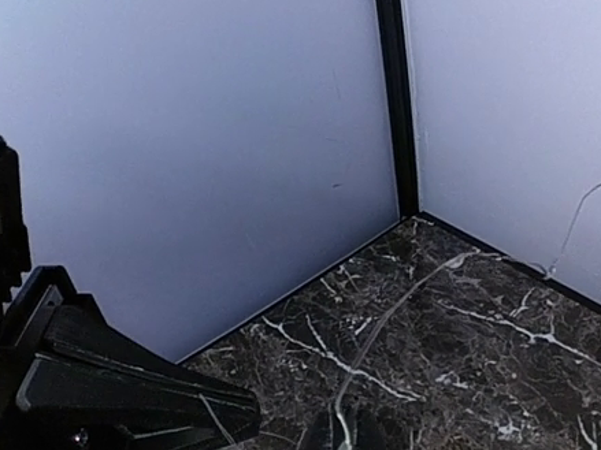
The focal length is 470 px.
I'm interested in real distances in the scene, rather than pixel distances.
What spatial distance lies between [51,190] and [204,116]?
0.224 metres

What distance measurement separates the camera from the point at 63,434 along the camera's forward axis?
13.7 cm

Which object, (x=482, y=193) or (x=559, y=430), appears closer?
(x=559, y=430)

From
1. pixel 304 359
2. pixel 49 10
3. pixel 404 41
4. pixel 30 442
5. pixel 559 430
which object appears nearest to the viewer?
pixel 30 442

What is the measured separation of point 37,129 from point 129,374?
45.1cm

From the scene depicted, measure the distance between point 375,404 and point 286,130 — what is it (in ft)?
1.345

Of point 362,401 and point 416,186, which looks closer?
point 362,401

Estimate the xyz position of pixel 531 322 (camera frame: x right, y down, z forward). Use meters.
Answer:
(0.332, 0.146, 0.614)

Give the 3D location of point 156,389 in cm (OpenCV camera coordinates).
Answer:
(-4.9, 5.5, 14.7)

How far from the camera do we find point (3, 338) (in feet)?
0.485

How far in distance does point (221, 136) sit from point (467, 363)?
1.506 feet

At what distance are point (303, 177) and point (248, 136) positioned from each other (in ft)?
0.424

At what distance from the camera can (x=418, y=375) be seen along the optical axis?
0.595 meters

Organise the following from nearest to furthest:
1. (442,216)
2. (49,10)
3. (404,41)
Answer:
(49,10)
(404,41)
(442,216)

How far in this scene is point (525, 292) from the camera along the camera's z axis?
0.660m

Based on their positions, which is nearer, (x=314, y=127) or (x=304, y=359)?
(x=304, y=359)

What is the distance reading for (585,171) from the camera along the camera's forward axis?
55.1cm

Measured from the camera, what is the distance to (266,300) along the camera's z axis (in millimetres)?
813

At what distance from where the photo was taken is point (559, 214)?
24.44 inches

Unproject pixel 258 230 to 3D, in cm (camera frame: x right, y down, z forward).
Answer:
(-6.7, 0.9, 74.1)

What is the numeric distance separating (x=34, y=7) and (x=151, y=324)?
47.5 centimetres

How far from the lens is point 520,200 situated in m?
0.677

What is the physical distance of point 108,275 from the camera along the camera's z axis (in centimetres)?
61.9
